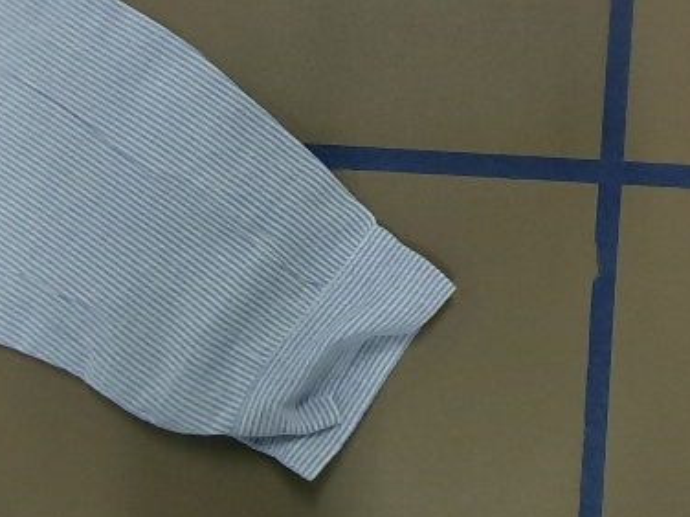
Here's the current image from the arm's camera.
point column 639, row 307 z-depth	0.349 m
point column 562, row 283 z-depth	0.352 m
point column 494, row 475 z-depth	0.352 m
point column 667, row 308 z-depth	0.348 m
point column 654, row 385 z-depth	0.348 m
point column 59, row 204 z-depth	0.370 m
